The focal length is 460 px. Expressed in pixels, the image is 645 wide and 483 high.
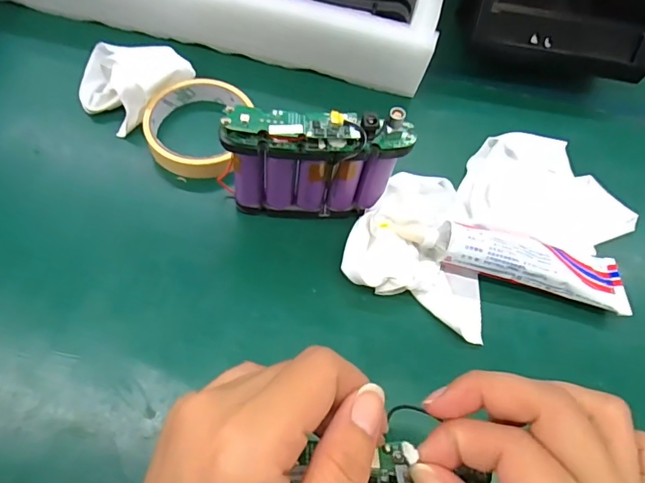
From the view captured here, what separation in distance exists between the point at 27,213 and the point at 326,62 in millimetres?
273

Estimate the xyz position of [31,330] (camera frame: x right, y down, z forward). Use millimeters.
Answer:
(-189, 57, 291)

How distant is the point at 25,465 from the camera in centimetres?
25.3

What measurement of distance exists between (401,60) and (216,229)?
0.212 metres

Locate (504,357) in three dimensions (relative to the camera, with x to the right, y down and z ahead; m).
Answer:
(0.120, 0.077, 0.314)

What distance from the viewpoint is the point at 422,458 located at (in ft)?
0.581

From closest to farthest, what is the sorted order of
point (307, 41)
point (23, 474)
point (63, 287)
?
point (23, 474) < point (63, 287) < point (307, 41)

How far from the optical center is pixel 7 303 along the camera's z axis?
299 millimetres

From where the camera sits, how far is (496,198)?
37.6 centimetres

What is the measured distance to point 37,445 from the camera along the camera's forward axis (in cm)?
25.7

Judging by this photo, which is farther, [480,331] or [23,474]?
[480,331]

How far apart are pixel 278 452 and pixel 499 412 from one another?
8.5cm

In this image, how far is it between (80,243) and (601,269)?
0.379m

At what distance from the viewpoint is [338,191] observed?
1.069 feet

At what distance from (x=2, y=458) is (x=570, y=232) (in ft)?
1.347

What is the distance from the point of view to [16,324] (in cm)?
29.2

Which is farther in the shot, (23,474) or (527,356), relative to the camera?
(527,356)

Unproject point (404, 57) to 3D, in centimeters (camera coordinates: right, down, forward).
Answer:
(6.8, -15.5, 39.4)

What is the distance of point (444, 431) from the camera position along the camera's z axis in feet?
0.582

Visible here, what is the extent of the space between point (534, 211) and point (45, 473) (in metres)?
0.379

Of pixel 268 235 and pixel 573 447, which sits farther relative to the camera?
pixel 268 235

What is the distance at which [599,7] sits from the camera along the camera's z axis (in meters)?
0.519

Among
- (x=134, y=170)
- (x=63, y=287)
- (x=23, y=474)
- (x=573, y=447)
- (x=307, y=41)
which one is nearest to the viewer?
(x=573, y=447)
